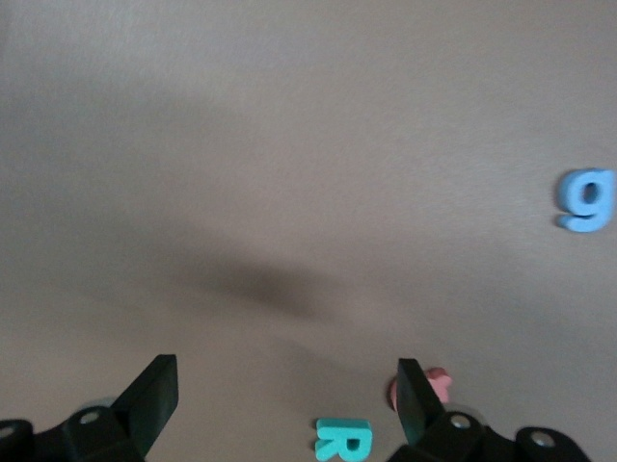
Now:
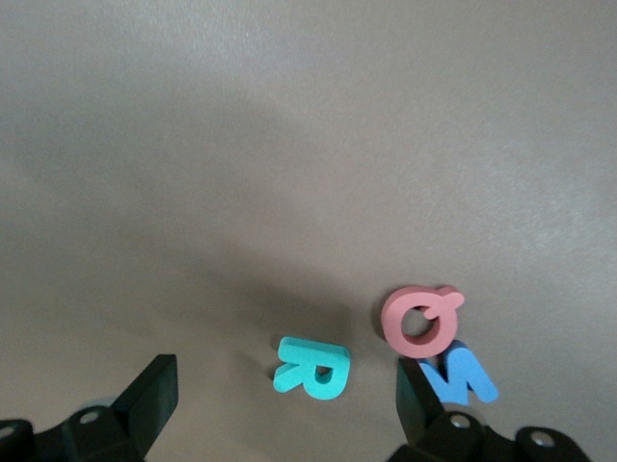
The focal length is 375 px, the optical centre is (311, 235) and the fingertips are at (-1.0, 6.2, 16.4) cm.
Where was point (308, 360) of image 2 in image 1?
[340, 436]
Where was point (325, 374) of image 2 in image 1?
[354, 443]
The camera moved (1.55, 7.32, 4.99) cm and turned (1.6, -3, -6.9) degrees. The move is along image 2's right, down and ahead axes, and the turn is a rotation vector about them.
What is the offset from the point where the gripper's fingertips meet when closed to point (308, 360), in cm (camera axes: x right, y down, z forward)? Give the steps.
In image 1: (340, 436)
Lens distortion: small
With the camera's turn undone = (340, 436) rotated by (-1.6, 3, 6.9) degrees = (335, 454)
Parallax in y = 454 - 360 = 94 px
Pixels from centre = 454 - 235 = 219 px
Depth = (focal length * move down - pixels from centre * move ahead) / parallax = (375 * 7.32 - 219 * 4.99) / 94 = (2745 - 1092.81) / 94 = 1652.19 / 94 = 17.6 cm
Right of the camera = (x - centre x) * depth / focal length = (308 - 311) * 17.6 / 375 = -0.1 cm
Down from the camera = (y - centre y) * depth / focal length = (360 - 235) * 17.6 / 375 = 5.9 cm
Offset = (right, down, depth) - fingertips = (-0.1, 5.9, 17.6) - (-1.0, 6.2, 16.4) = (0.9, -0.3, 1.2) cm
Between the fingers? maybe
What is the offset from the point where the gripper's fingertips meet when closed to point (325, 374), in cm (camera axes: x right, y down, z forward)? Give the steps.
In image 1: (354, 443)
Lens distortion: small
With the camera's turn undone = (354, 443) rotated by (-1.6, 3, 6.9) degrees = (348, 463)
Parallax in y = 463 - 374 = 89 px
Pixels from centre = 463 - 235 = 228 px
Depth = (focal length * move down - pixels from centre * move ahead) / parallax = (375 * 7.32 - 228 * 4.99) / 89 = (2745 - 1137.72) / 89 = 1607.28 / 89 = 18.1 cm
Right of the camera = (x - centre x) * depth / focal length = (325 - 311) * 18.1 / 375 = 0.7 cm
Down from the camera = (y - centre y) * depth / focal length = (374 - 235) * 18.1 / 375 = 6.7 cm
Offset = (right, down, depth) - fingertips = (0.7, 6.7, 18.1) - (-1.0, 6.2, 16.4) = (1.7, 0.5, 1.7) cm
Between the fingers? no
